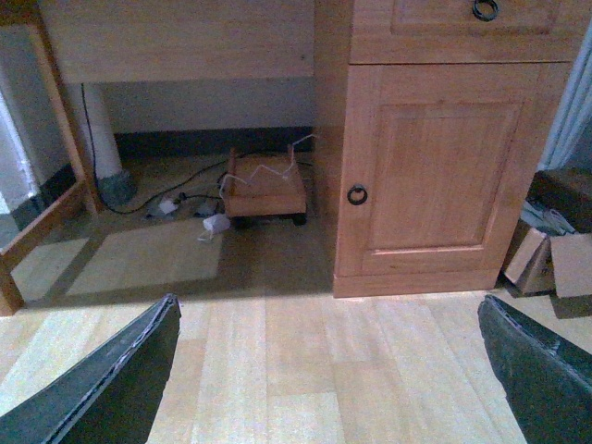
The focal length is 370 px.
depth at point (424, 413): 654mm.
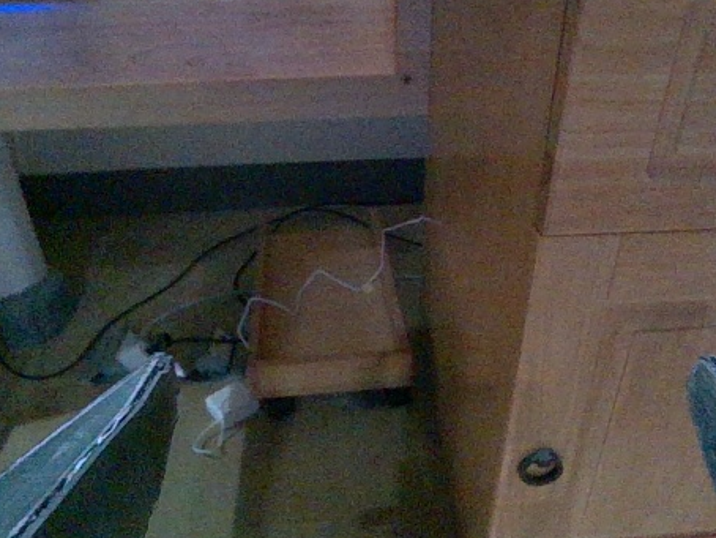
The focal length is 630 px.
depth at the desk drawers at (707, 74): 362mm.
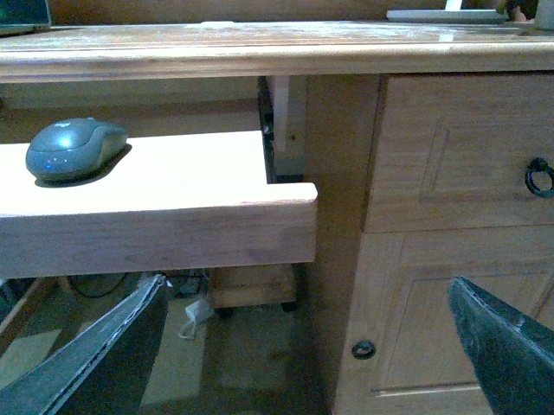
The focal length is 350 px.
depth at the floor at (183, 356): 929mm.
